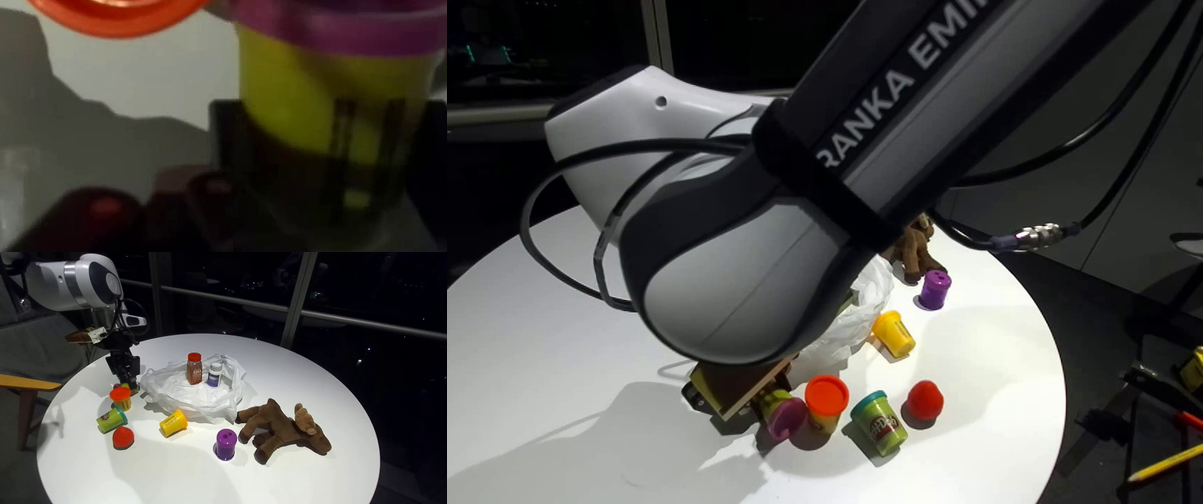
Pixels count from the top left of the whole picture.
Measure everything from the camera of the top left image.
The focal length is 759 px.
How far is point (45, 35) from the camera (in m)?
0.214
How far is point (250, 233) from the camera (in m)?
0.105
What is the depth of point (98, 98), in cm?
21.3
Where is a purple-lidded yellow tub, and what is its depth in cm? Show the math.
Pixel: (338, 82)
Opposite edges: (238, 57), (417, 127)
Apparent size = sqrt((417 - 238)^2 + (127 - 57)^2) = 192 px
Real size: about 3.9 cm
Distance = focal length * real size / apparent size = 759 * 3.9 / 192 = 15.4 cm
